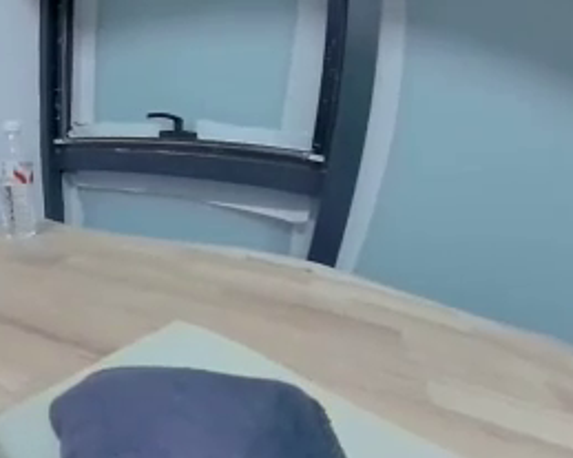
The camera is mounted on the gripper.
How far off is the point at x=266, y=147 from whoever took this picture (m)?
Around 0.978 metres.

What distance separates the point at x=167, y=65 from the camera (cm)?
Around 100.5 centimetres.

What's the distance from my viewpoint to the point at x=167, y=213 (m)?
Around 1.064 metres.

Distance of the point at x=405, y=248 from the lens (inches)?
Around 40.6 inches.

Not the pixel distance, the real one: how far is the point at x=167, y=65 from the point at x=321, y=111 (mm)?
Around 476 millimetres.

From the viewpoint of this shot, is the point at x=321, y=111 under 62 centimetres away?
No.

